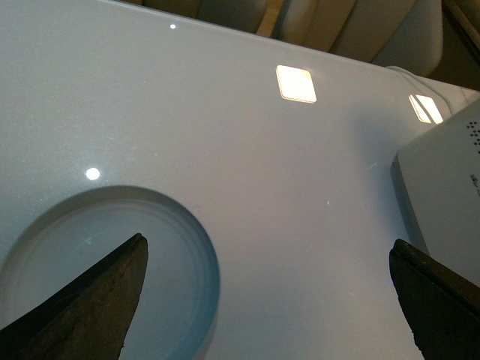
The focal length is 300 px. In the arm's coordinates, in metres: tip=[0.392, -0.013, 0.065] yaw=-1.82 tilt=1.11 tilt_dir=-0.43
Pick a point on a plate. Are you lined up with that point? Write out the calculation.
Plate: at (74, 239)
Where the gripper would land if lowered straight down: (160, 324)
Gap right in the picture ≈ -0.097 m
Gap up in the picture ≈ 0.073 m
Picture right, in the arm's axes = (cos(yaw), sin(yaw)) = (cos(-1.82), sin(-1.82)) = (-0.247, -0.969)
Picture up, in the arm's axes = (-sin(yaw), cos(yaw)) = (0.969, -0.247)
Move = gap right · picture right + gap up · picture up = -0.097 · (-0.247, -0.969) + 0.073 · (0.969, -0.247) = (0.095, 0.076) m
Target = tip + move = (0.392, -0.013) + (0.095, 0.076) = (0.487, 0.063) m
Length of the move = √(0.095² + 0.076²) = 0.122 m
Lined up (within 0.02 m)? 0.122 ≥ 0.02, so no
